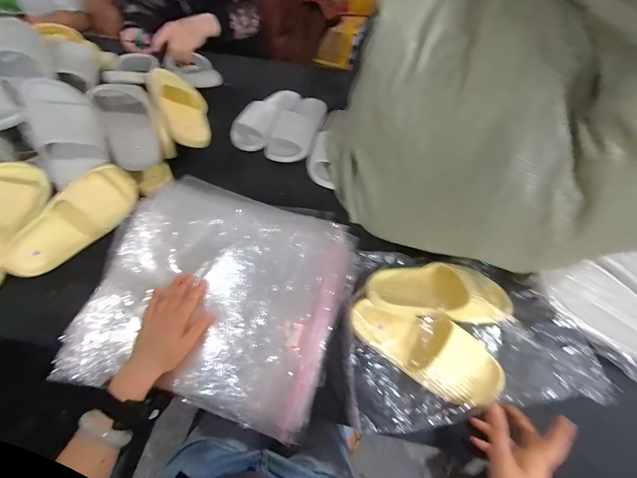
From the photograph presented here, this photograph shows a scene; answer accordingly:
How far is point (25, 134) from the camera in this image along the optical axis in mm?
521

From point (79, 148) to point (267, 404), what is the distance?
1.864 feet

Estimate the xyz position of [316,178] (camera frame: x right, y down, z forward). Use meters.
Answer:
(-0.006, -0.144, 0.655)

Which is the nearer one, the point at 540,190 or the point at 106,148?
the point at 540,190

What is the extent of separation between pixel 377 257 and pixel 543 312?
0.904ft

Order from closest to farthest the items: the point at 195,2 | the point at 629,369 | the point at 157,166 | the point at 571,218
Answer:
the point at 571,218
the point at 629,369
the point at 157,166
the point at 195,2

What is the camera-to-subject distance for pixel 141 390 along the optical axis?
402 millimetres

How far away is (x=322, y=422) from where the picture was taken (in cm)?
54.9

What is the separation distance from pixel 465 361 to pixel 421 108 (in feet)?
1.226

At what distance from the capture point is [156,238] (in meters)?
0.495

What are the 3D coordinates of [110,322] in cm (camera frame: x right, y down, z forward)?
(-32.9, 13.2, 43.7)

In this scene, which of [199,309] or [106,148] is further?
[106,148]

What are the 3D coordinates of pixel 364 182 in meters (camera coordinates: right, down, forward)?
(0.086, -0.105, 0.514)

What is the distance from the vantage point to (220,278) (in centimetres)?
48.5

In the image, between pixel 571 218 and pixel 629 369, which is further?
pixel 629 369

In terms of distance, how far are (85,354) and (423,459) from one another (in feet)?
3.584

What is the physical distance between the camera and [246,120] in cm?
71.7

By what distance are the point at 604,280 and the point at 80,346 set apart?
83.1 cm

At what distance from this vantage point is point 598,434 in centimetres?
61.2

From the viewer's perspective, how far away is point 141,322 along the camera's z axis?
0.456 metres

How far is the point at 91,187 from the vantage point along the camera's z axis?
0.544 meters

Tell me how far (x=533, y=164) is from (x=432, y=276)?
229 mm

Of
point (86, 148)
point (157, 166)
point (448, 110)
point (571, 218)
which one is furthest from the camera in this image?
point (157, 166)
